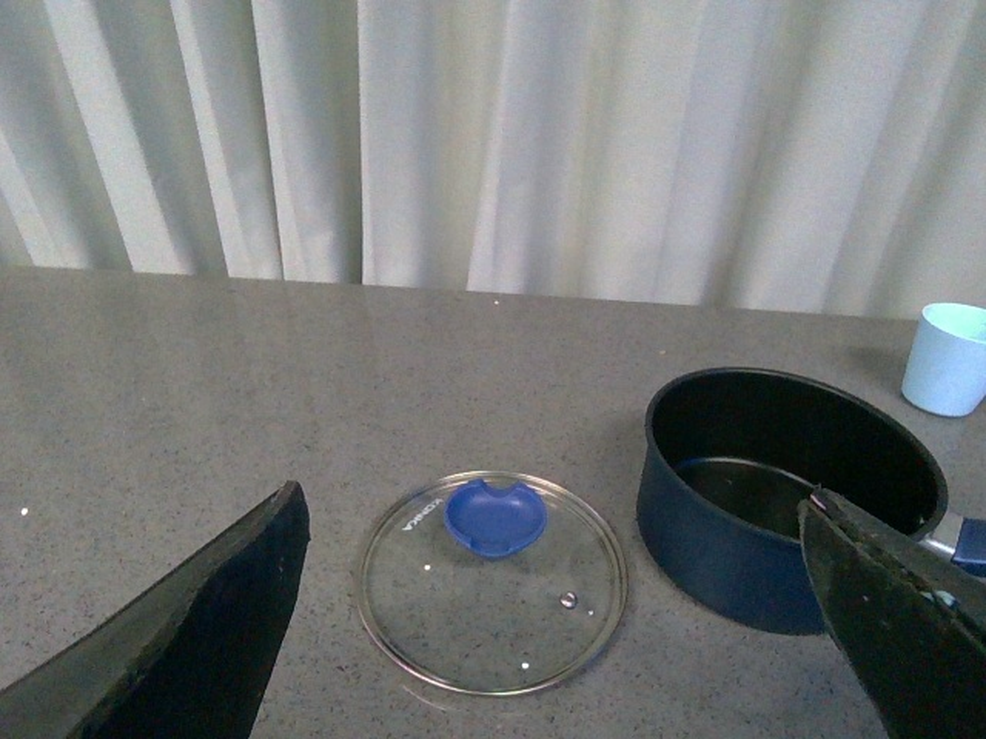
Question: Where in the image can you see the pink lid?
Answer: no pink lid visible

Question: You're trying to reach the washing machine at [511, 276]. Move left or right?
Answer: no washing machine in view

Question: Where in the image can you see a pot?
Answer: [786, 491]

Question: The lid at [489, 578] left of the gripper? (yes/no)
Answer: yes

